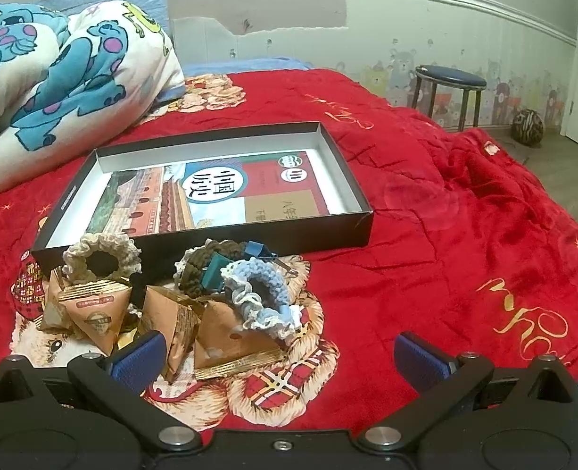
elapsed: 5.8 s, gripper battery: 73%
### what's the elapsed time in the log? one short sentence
The elapsed time is 5.8 s.

### Which of these is closer to the viewer: the blue-topped stool at (449, 81) or the folded cartoon-print quilt at (24, 88)? Tell me briefly.
Going with the folded cartoon-print quilt.

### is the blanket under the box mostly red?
Yes, the blanket is mostly red.

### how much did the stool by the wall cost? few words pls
can't tell from a photo

### Give the depth of the beige crochet scrunchie at (102, 255) relative to the camera. A rough figure will do. Answer in a sentence.
Its depth is about 11 in.

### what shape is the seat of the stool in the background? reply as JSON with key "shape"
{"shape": "round"}

### If you measured straight from the blue-topped stool at (449, 81) to the shallow black box at (359, 230) with a ruler, what would you get? A rough figure will do. Tell me briefly.
Looks like 46 in.

### Distance between the spot at pixel (181, 366) and the folded cartoon-print quilt at (24, 88) please
A rough figure will do. Answer in a sentence.
I'd say 22 in.

